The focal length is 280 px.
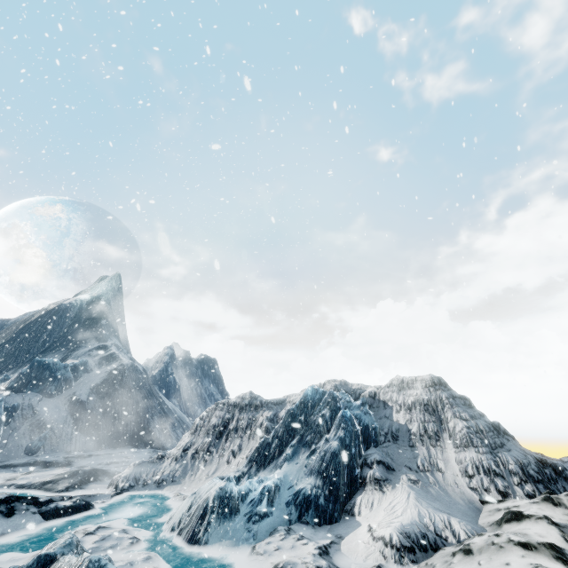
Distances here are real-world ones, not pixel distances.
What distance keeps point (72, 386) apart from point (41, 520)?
3094 centimetres

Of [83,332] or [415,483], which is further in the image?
[83,332]

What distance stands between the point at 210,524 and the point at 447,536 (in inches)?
283

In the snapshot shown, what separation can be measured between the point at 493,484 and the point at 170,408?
46060mm

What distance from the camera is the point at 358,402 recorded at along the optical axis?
16469 mm

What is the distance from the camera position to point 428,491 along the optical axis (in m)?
10.6

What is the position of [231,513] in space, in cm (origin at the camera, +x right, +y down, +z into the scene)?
(-180, 783, 969)

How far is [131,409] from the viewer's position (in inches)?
1403

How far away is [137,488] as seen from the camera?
604 inches

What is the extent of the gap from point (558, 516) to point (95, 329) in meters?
59.3

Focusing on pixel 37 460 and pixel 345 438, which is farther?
pixel 37 460

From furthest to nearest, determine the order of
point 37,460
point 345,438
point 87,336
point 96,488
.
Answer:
1. point 87,336
2. point 37,460
3. point 96,488
4. point 345,438

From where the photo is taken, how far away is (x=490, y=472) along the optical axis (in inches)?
425

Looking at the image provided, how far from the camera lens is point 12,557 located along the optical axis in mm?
8070

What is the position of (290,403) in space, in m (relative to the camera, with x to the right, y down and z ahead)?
(0.47, 8.50, 20.22)

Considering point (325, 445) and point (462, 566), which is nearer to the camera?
point (462, 566)

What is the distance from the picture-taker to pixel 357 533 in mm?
8969

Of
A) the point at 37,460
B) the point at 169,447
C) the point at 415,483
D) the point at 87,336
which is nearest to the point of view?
the point at 415,483

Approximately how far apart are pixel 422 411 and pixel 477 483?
11.9 ft

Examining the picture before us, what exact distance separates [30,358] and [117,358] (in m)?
13.7

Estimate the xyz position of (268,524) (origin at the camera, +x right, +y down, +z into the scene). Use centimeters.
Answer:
(-52, 812, 957)

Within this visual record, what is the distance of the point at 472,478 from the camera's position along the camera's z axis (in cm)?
1089

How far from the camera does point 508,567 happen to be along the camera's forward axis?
19.1 feet
